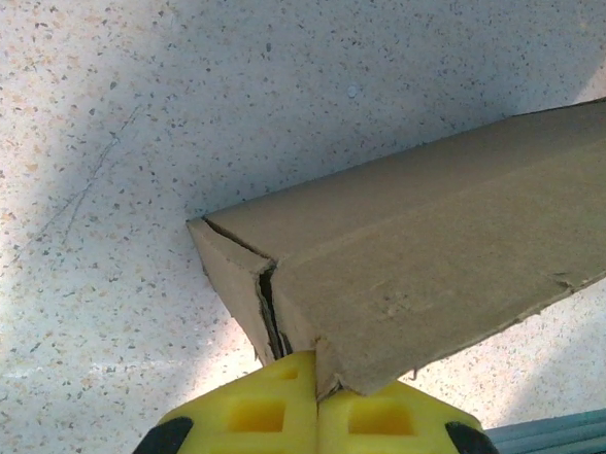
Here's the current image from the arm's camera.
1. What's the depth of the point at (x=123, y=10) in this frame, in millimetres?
Approximately 221 mm.
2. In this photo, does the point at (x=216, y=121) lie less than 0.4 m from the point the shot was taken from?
yes
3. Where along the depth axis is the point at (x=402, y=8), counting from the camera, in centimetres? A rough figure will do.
It's 28 cm away.
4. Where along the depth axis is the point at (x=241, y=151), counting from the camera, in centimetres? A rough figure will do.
Somewhere near 26 cm.
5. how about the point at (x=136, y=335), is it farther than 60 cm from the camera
no
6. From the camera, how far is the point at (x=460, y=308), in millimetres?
Looks like 81 mm.
